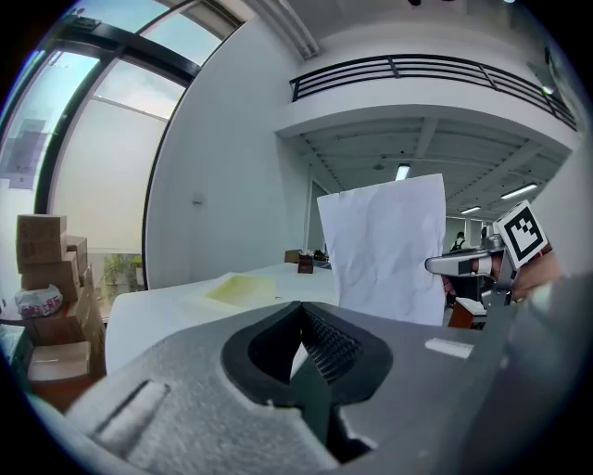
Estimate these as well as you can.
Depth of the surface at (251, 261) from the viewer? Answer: 1.57 m
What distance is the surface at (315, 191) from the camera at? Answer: 3.30 m
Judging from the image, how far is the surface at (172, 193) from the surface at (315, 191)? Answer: 2.93 m
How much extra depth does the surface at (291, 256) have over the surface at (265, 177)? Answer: 0.63 m
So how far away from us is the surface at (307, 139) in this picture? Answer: 2.12 m
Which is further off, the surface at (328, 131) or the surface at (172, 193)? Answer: the surface at (328, 131)
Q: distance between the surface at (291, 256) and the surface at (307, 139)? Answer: 2.00 m
